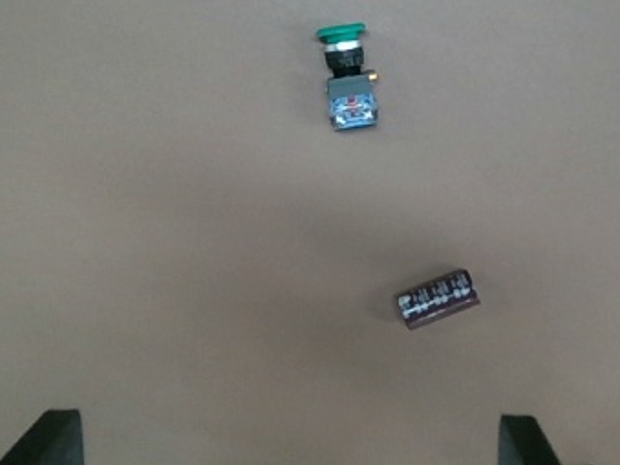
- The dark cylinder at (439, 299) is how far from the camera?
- 562 mm, roughly.
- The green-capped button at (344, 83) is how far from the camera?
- 531 mm, roughly.
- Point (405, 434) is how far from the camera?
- 615 mm, roughly.
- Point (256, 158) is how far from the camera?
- 571 mm, roughly.
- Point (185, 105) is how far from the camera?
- 565 mm, roughly.
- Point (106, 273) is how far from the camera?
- 600 mm, roughly.
